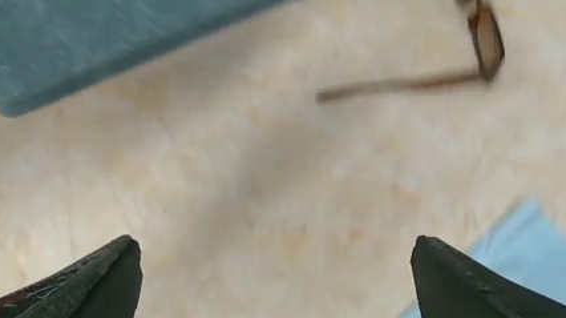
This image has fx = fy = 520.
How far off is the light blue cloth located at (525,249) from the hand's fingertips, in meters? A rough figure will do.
0.30

